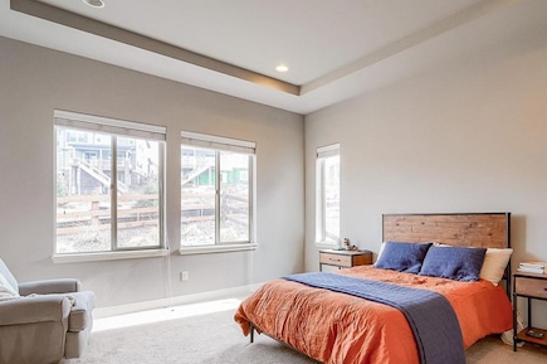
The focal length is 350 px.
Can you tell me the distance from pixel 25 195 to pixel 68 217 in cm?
44

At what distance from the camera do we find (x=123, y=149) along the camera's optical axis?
4.49m

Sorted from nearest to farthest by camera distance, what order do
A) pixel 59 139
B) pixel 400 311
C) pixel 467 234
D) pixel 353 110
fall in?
pixel 400 311
pixel 467 234
pixel 59 139
pixel 353 110

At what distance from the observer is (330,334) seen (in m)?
2.24

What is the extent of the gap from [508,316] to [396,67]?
9.41 feet

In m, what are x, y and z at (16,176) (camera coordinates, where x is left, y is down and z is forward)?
(2.50, -0.02, 3.79)

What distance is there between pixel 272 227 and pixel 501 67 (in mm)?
3612

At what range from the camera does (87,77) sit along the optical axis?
4220 mm

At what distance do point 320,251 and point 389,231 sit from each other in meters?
1.13

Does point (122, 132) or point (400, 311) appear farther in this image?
point (122, 132)

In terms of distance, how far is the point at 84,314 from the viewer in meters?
2.81

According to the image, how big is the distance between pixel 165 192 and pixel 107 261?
1040 millimetres

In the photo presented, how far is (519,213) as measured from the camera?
10.1 ft

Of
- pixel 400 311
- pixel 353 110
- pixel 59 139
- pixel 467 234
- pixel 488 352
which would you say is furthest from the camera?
pixel 353 110

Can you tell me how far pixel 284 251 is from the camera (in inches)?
217

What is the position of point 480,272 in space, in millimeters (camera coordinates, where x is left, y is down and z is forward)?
(-1949, 849, 2970)

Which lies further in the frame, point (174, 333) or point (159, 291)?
point (159, 291)

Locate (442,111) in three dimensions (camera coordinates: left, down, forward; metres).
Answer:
(-1.95, -0.80, 3.86)

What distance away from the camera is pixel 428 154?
3.97 metres

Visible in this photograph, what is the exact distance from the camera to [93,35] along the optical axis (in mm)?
3666

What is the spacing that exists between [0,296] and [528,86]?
4.79 meters

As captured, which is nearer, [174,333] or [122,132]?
[174,333]

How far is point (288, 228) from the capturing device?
5.59 m
